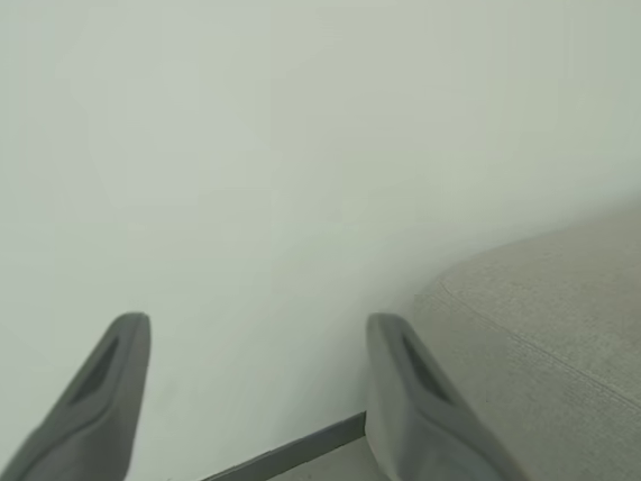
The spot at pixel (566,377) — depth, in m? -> 0.427
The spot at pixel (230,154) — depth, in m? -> 0.471
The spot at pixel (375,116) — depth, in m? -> 0.542
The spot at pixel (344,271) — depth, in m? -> 0.615
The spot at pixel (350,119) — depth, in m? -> 0.529
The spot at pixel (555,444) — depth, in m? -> 0.421
